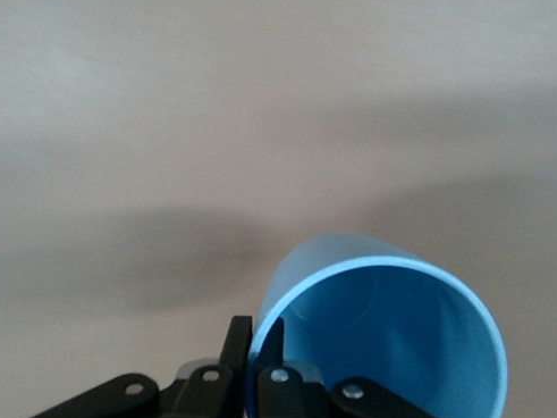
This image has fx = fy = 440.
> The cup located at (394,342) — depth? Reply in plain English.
Somewhere near 0.205 metres.
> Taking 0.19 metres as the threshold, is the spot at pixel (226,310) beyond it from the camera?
yep
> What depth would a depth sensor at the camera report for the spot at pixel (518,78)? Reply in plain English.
About 0.301 metres.
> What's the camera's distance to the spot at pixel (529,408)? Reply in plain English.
Close to 0.378 metres.
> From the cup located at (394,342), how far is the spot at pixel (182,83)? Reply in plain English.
Around 0.206 metres.
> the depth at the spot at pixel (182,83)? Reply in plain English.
I'd say 0.291 metres.
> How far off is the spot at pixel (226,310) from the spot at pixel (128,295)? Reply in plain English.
Roughly 0.073 metres in a straight line.
